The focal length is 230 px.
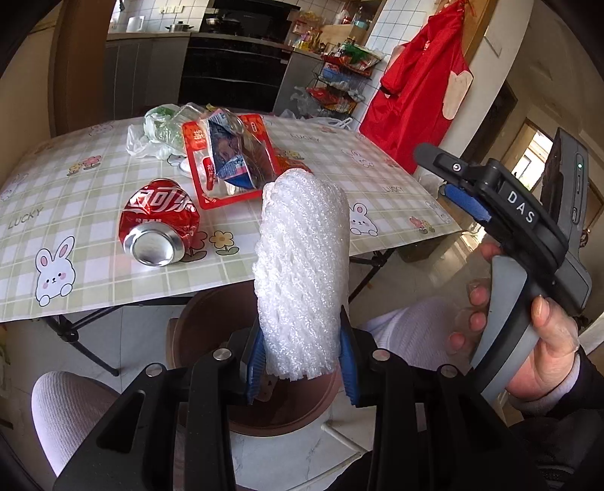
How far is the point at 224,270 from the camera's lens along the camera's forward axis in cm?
25.5

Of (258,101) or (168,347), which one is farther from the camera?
(258,101)

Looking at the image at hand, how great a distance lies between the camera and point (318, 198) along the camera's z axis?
0.120 metres

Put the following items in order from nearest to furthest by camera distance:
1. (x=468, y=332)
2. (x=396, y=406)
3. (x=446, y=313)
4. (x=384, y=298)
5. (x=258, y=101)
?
(x=396, y=406) < (x=468, y=332) < (x=446, y=313) < (x=384, y=298) < (x=258, y=101)

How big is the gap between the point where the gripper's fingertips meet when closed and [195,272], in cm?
16.1

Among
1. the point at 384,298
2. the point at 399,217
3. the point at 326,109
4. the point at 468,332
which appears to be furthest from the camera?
the point at 326,109

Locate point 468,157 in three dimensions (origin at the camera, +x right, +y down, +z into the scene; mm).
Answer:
(2766, -1538, 2862)

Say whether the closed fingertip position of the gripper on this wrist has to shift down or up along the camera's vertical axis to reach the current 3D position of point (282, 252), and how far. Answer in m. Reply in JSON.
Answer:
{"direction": "up", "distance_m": 0.034}

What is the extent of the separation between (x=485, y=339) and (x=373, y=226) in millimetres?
308

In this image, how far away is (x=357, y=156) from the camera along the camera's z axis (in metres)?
0.652

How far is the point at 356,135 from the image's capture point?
0.841 metres

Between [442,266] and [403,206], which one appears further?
[442,266]

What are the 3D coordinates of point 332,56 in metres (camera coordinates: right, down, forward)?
(0.238, -1.428, 1.250)

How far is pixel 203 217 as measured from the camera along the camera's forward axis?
296 mm

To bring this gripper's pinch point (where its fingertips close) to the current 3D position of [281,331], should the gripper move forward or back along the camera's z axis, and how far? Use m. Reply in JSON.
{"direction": "back", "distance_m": 0.038}

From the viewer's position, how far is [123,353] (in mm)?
507

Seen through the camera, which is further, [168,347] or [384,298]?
[384,298]

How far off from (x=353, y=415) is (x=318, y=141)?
87.5 cm

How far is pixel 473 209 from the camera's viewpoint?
0.193m

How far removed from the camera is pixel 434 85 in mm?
690

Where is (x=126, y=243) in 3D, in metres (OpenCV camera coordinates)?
(-0.174, -0.007, 0.185)

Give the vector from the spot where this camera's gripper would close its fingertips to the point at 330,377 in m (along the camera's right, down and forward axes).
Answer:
(0.049, 0.168, 0.201)

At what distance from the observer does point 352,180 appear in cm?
51.7

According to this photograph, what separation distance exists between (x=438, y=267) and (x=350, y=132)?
3.505 feet

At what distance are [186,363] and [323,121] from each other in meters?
1.533

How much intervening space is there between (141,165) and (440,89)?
3.706 ft

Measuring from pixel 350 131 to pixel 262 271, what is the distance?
92.1 centimetres
